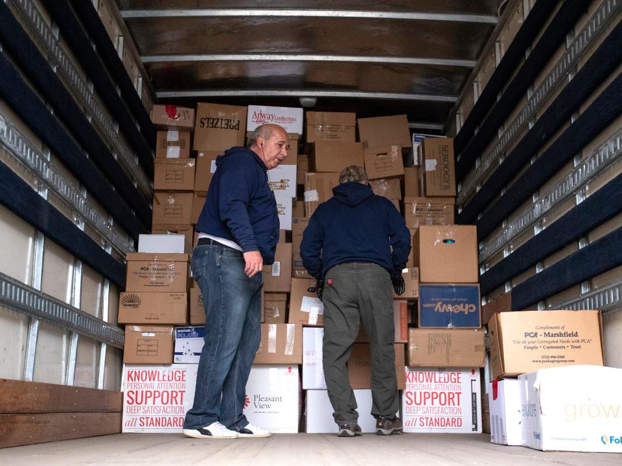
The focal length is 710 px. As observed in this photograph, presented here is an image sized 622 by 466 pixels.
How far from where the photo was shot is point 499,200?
4.28 m

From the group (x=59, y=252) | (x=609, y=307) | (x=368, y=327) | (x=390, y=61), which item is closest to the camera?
(x=609, y=307)

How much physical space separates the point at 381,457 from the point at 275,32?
3059 mm

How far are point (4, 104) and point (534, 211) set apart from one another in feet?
8.47

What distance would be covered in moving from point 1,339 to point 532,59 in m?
2.91

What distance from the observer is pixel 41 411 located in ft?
9.37

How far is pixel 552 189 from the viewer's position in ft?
11.3

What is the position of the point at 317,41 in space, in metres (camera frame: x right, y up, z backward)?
(0.04, 1.25, -4.62)

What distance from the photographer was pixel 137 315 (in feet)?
14.2

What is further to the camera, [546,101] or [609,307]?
[546,101]

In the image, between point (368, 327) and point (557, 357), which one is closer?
point (557, 357)

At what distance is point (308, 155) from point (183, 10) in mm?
1598

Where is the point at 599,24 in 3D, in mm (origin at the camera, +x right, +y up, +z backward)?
(1201, 864, -2939)

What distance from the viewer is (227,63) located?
4891 mm

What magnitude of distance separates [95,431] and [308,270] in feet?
4.84

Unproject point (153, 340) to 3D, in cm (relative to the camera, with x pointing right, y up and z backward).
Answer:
(-97, -66, -436)

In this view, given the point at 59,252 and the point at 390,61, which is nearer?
the point at 59,252

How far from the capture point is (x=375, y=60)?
15.8ft

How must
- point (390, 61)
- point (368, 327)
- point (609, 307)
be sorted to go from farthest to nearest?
1. point (390, 61)
2. point (368, 327)
3. point (609, 307)

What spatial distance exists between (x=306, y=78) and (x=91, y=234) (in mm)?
2059

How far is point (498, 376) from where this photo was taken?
10.2 feet

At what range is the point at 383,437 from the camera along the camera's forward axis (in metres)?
3.62

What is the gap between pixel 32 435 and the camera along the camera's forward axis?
274cm
